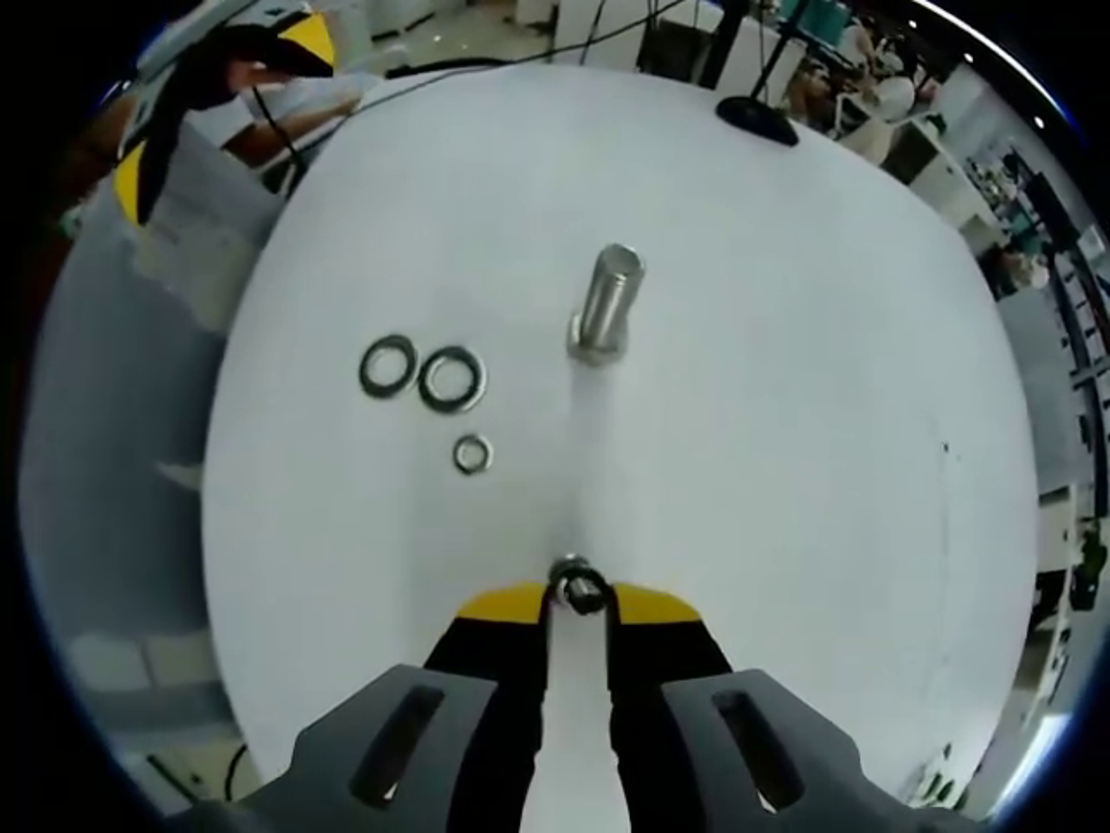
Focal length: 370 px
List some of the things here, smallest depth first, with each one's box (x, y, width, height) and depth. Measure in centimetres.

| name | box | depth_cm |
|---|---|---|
| silver metal bolt | [567, 243, 78, 125] | 16.2 |
| metal ring washer | [359, 333, 61, 66] | 16.8 |
| metal ring washer | [418, 345, 69, 70] | 17.5 |

